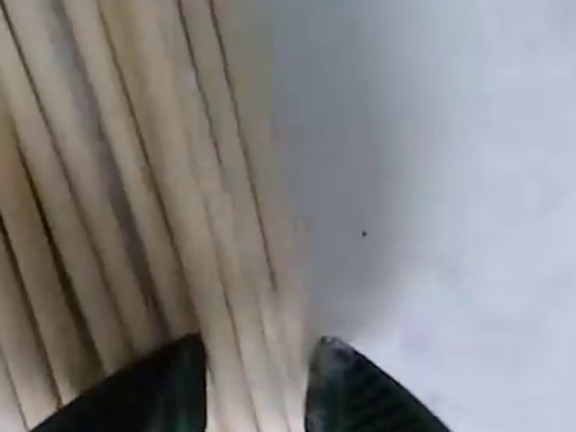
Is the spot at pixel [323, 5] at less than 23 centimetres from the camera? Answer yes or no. Yes.
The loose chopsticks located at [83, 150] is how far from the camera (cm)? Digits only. 11.4
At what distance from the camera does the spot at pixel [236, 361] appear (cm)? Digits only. 13.2
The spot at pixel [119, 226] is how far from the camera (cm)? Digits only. 12.3
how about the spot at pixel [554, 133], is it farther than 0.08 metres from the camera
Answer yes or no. Yes.
